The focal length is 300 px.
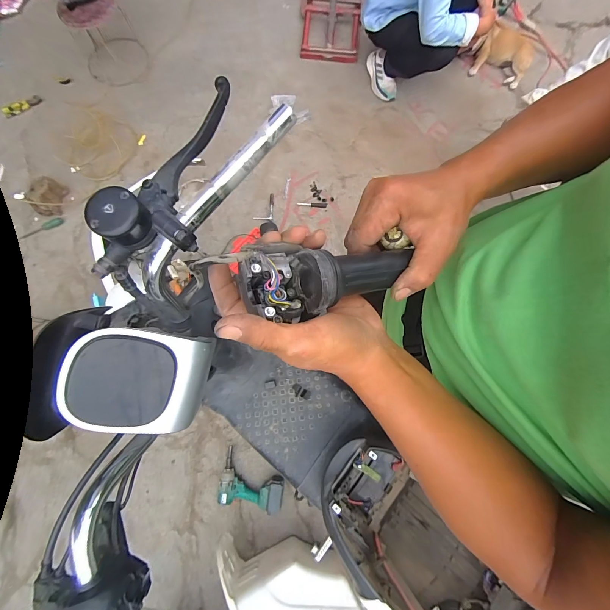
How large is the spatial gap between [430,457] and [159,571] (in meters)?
1.391

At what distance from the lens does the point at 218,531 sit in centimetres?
115.1

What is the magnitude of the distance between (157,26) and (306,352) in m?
2.160

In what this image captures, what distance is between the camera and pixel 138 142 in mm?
1485

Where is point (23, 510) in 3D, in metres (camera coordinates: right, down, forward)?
(-1.015, 0.743, 1.095)

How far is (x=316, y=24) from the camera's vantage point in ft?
5.254

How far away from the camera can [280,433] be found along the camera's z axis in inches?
36.20

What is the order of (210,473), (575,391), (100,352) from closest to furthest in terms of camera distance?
1. (575,391)
2. (100,352)
3. (210,473)

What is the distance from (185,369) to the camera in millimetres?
356

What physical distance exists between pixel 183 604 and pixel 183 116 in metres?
2.100

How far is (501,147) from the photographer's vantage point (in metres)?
0.270

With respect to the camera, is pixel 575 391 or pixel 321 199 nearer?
pixel 575 391

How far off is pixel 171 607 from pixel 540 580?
1.407m

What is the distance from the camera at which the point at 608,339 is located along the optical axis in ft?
0.588

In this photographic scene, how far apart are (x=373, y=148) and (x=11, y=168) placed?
66.07 inches

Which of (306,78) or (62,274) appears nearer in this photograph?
(62,274)

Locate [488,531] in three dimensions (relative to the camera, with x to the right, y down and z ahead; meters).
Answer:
(0.142, 0.175, 0.235)

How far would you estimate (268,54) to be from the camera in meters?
1.627

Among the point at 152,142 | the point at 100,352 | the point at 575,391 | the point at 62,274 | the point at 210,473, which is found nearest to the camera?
the point at 575,391

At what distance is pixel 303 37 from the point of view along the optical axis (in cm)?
162.1

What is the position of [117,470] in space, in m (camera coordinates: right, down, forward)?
(-0.208, 0.183, 0.336)

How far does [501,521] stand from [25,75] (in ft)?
7.945
